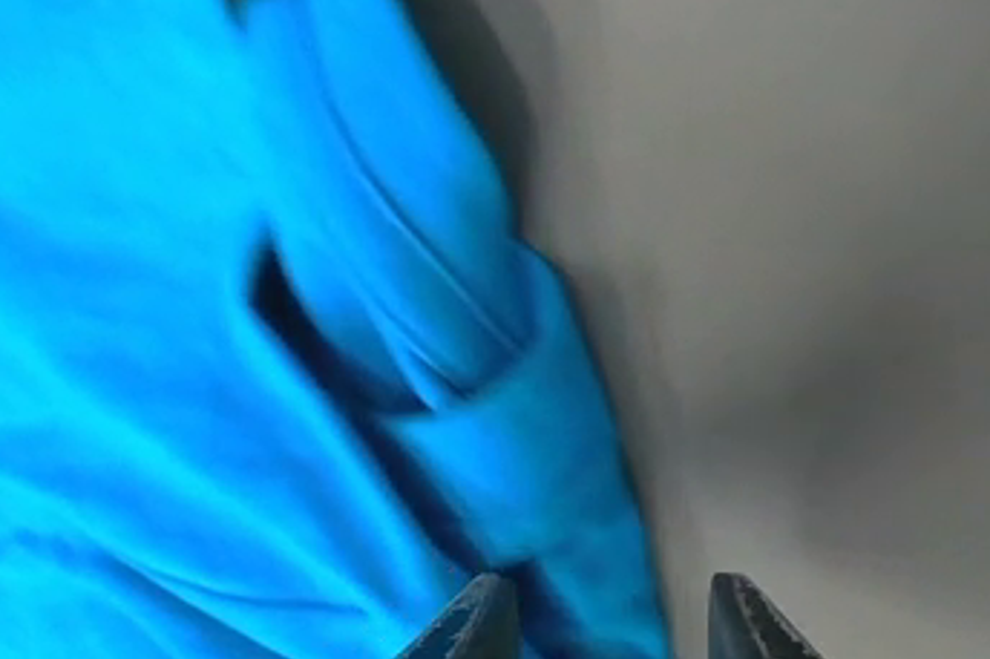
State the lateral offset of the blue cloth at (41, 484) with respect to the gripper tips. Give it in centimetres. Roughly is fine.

left by 12

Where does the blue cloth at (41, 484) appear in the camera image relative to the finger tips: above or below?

above

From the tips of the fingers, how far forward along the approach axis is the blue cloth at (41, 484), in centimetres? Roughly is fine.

6

